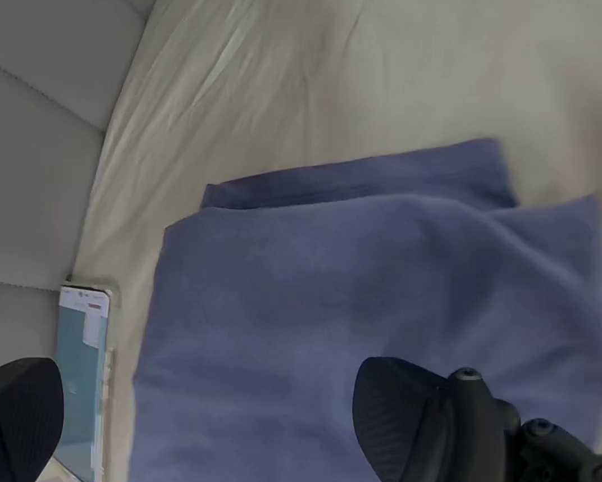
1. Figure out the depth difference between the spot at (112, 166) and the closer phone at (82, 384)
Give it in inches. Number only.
2.2
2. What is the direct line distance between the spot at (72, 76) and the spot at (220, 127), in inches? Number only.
6.5
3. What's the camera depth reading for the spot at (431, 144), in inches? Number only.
7.0
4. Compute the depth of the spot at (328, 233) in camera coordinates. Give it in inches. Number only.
6.5
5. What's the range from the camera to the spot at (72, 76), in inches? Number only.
8.6
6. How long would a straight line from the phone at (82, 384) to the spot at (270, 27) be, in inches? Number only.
13.4
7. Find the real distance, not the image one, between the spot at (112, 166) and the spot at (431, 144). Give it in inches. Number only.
10.4
